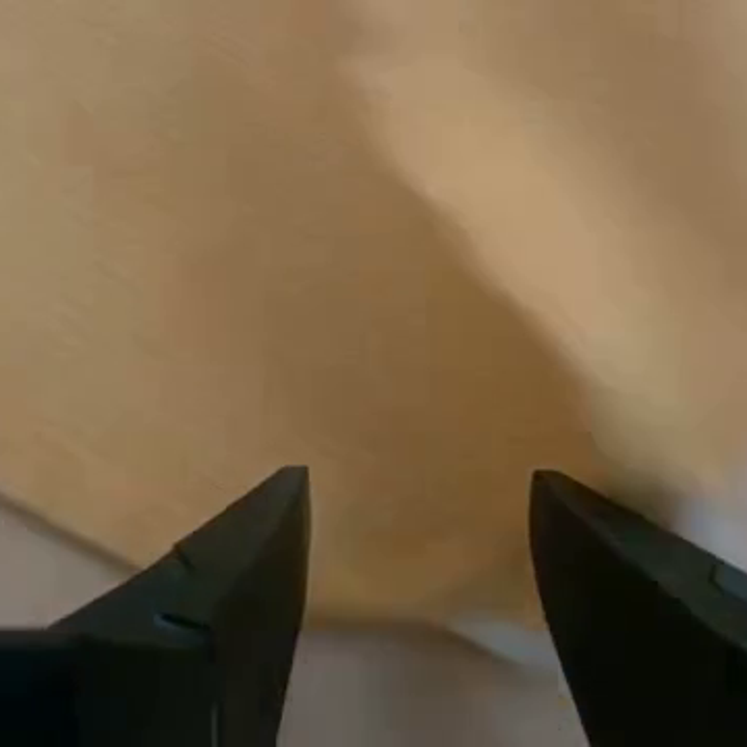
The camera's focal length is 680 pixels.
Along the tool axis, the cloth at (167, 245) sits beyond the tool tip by 5.0 cm.
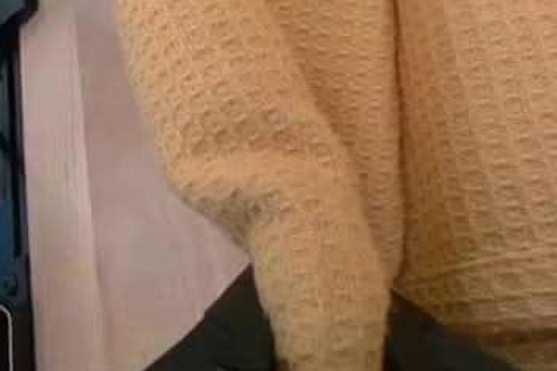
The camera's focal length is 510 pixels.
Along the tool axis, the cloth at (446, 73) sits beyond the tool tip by 1.1 cm.
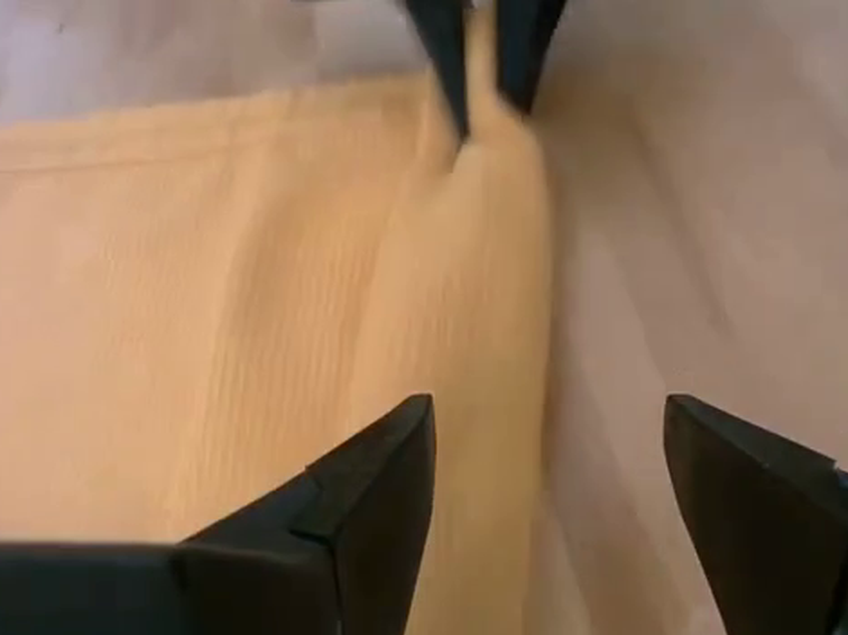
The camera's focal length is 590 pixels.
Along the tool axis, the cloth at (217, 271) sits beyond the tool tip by 15.0 cm.
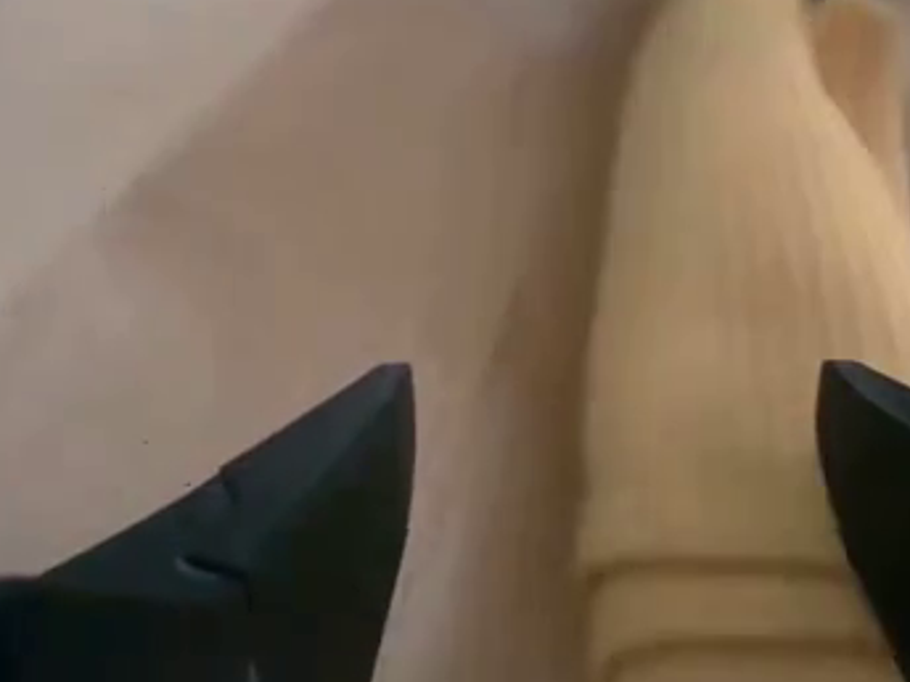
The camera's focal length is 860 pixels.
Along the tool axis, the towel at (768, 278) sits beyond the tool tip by 4.1 cm.
